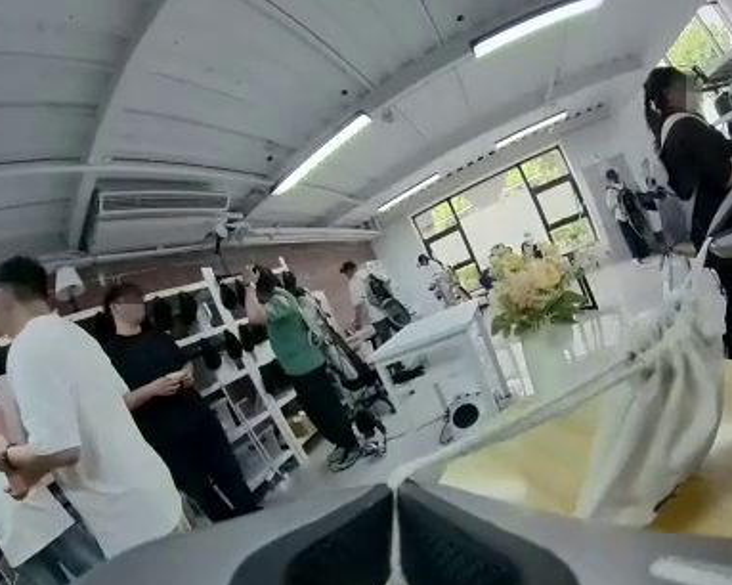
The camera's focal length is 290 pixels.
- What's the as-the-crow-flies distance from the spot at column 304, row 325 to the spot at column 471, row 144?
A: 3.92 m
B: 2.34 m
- A
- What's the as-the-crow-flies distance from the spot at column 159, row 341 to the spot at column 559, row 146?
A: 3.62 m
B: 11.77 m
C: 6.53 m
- C
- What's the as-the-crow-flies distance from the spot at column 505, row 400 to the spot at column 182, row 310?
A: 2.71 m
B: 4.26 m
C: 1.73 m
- A
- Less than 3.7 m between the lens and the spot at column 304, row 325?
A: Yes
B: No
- A
